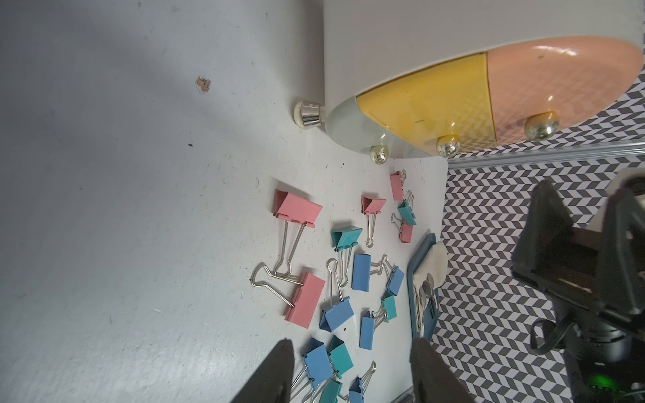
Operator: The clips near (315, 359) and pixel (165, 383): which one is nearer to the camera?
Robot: Pixel (165, 383).
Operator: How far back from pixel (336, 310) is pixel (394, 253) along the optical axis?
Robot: 19.0 cm.
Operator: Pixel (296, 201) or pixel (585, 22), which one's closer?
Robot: Pixel (585, 22).
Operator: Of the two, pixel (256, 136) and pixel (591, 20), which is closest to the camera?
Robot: Pixel (591, 20).
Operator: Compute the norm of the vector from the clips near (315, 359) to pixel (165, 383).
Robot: 15.4 cm.
